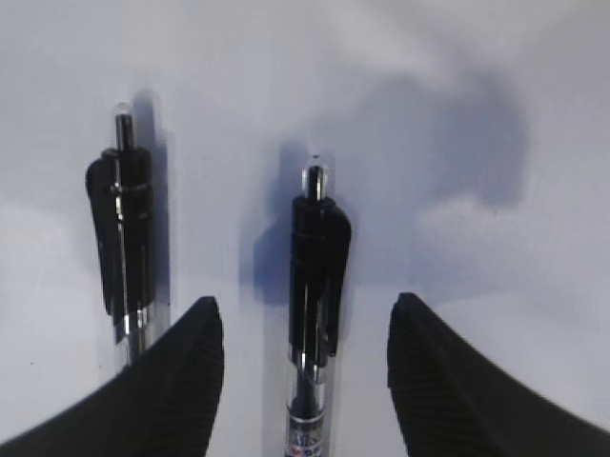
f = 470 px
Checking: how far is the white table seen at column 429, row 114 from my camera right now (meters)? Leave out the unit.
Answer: 0.118
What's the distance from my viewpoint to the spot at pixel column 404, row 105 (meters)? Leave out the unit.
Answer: 0.118
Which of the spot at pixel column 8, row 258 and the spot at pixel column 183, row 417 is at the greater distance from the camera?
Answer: spot at pixel column 8, row 258
